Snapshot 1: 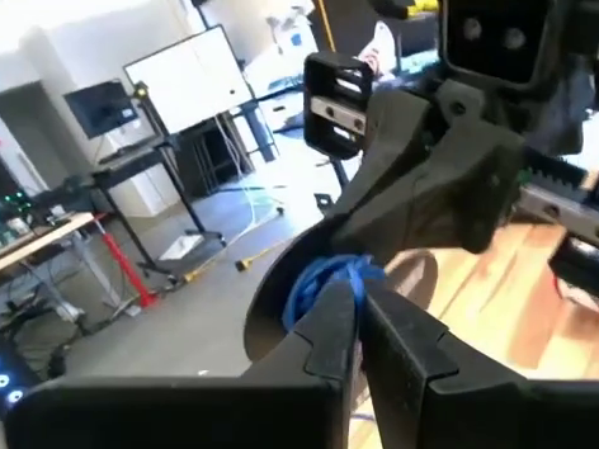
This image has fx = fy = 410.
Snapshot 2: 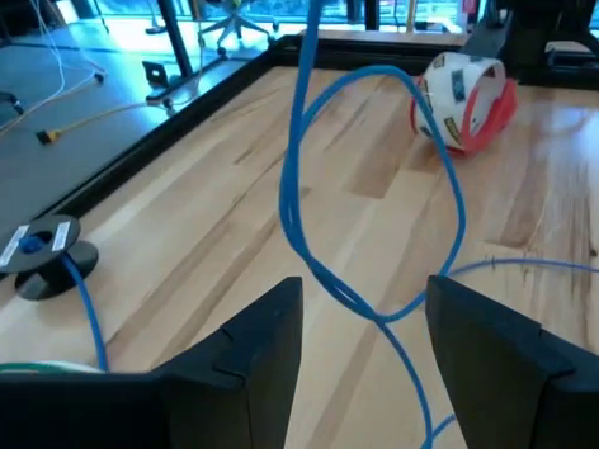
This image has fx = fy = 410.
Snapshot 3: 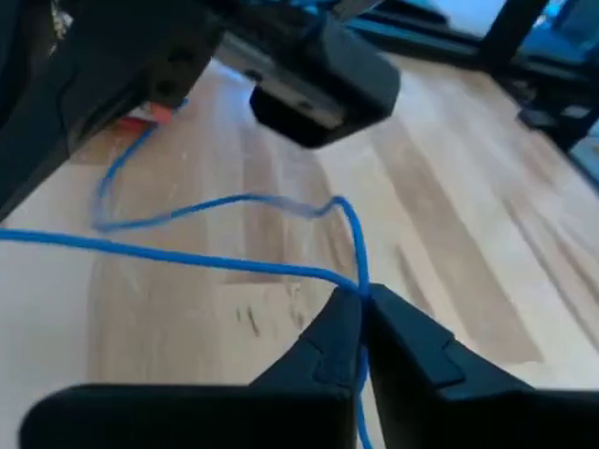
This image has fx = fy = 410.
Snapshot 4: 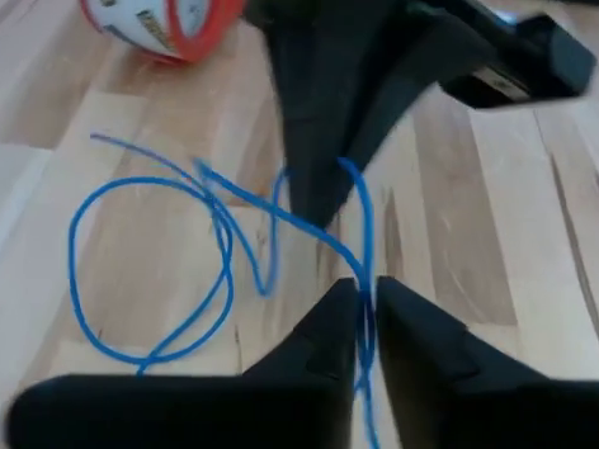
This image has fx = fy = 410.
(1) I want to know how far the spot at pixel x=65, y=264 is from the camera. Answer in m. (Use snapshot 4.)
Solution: 0.20 m
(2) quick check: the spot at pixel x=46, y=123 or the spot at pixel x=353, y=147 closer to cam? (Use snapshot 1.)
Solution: the spot at pixel x=353, y=147
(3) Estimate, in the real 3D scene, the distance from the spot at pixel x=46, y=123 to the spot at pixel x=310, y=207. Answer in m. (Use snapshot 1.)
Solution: 2.26 m
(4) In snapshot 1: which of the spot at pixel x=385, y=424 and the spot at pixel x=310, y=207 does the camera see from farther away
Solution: the spot at pixel x=310, y=207
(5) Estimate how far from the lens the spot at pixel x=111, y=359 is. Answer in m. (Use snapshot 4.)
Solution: 0.18 m
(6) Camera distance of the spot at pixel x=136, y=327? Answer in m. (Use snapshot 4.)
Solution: 0.19 m
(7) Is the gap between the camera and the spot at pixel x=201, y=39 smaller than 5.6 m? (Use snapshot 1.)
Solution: yes
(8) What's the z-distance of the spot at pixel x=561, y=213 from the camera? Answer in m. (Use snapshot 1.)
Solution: 0.16 m
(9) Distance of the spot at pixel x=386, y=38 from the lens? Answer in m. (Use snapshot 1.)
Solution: 3.08 m
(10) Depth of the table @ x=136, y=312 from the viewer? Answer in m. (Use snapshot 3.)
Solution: 0.17 m
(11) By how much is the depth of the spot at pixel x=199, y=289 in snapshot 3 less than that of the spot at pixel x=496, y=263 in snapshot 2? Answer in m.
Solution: 0.11 m
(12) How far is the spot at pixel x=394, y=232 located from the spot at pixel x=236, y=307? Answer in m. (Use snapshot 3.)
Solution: 0.11 m
